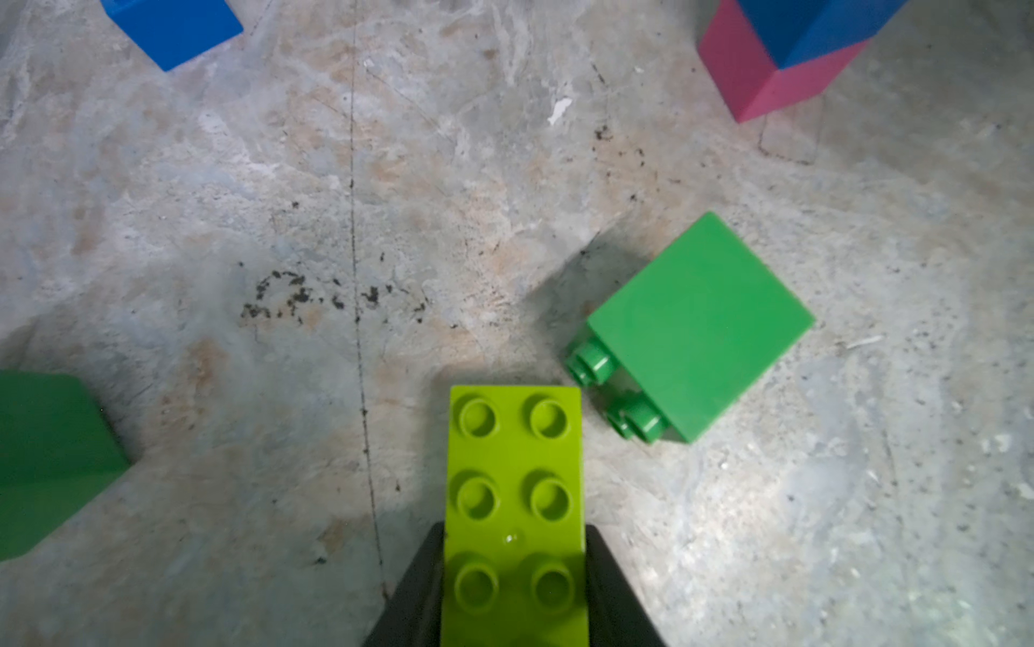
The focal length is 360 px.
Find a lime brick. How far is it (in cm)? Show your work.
Pixel: (515, 515)
Edge pixels: (446, 516), (583, 516)
Apparent size = 583 − 446 = 137 px
True size ≈ 3.1 cm
Depth = focal length × true size / apparent size = 360 × 3.1 / 137 = 8.1 cm
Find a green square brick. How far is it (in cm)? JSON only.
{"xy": [701, 322], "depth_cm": 7.7}
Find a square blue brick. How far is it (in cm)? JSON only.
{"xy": [174, 28], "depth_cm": 12.1}
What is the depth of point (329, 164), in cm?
12.0
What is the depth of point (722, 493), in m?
0.099
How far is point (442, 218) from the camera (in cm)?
11.6
